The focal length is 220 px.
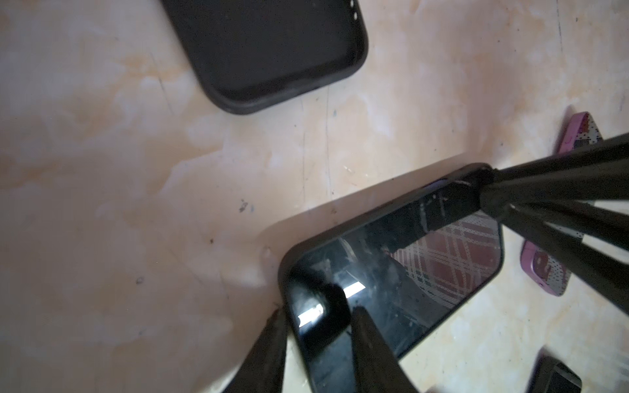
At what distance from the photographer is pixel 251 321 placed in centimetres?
9.5

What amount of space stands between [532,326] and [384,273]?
191 millimetres

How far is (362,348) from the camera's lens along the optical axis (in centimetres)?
7.1

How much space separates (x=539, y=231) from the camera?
11.2 cm

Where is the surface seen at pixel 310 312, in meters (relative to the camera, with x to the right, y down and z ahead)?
(-0.002, 0.045, 0.093)

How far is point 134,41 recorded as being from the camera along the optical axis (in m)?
0.07

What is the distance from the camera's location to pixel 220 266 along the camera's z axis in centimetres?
8.9

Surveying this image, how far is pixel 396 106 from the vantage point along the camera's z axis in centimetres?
11.9

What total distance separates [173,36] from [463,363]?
0.24 meters

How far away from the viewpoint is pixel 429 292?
0.12m

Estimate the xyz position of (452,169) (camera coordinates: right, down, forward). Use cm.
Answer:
(8.8, -1.6, 13.9)

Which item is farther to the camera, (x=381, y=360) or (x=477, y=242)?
(x=477, y=242)

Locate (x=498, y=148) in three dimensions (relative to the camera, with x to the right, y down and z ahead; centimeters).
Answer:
(13.3, -3.2, 15.7)

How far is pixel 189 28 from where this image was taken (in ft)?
0.25

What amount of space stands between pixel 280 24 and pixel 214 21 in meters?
0.03

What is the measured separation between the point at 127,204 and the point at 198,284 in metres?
0.04

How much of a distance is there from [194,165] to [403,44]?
0.12 meters

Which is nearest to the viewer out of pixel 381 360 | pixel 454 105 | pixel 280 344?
pixel 381 360

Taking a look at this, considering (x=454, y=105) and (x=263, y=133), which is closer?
(x=263, y=133)

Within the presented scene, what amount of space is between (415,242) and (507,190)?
5.9cm

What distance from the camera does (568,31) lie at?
19.0 centimetres

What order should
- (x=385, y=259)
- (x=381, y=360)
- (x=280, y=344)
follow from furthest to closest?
(x=385, y=259), (x=280, y=344), (x=381, y=360)

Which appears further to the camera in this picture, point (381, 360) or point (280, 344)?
point (280, 344)
